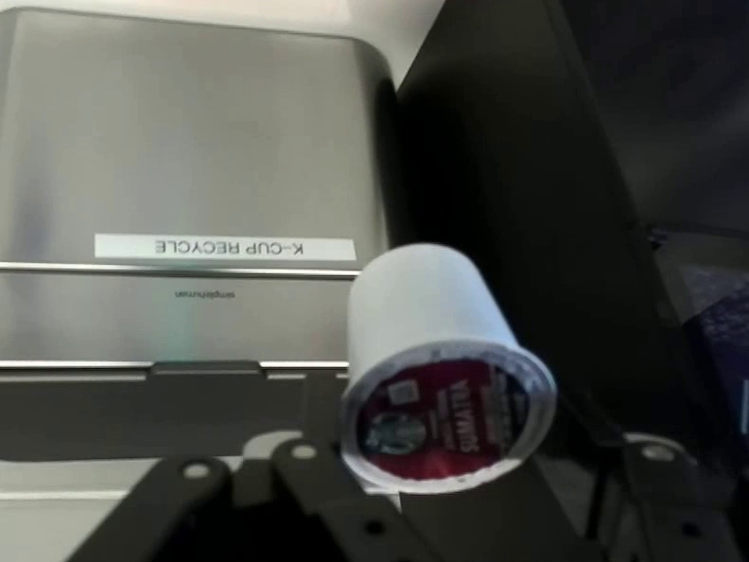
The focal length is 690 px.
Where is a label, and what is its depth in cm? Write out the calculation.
Location: (223, 248)
Opposite edges: (93, 246), (354, 251)
Span in the image = √((354 − 93)² + (251 − 246)²) = 261 px
Actual span ≈ 11.9 cm
Depth = focal length × actual span ÷ span in the image = 690 × 11.9 ÷ 261 = 31.5 cm
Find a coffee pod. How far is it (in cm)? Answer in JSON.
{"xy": [445, 368], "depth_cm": 14.9}
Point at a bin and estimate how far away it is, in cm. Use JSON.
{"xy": [182, 142], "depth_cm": 34.2}
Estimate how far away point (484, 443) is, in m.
0.158
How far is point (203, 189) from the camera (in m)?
0.331
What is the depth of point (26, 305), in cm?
28.6
